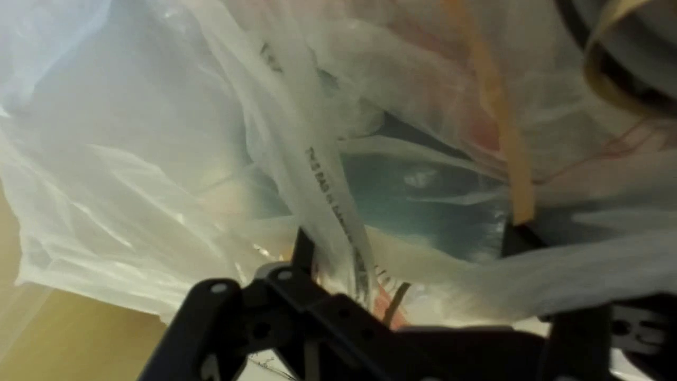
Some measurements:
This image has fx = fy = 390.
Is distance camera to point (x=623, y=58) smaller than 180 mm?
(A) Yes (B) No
(A) Yes

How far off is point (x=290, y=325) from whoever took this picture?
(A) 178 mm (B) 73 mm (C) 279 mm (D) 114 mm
(D) 114 mm

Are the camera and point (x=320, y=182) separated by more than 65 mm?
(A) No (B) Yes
(B) Yes

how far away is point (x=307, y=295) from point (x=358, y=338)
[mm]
26 mm

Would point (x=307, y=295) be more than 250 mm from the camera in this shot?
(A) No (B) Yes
(A) No

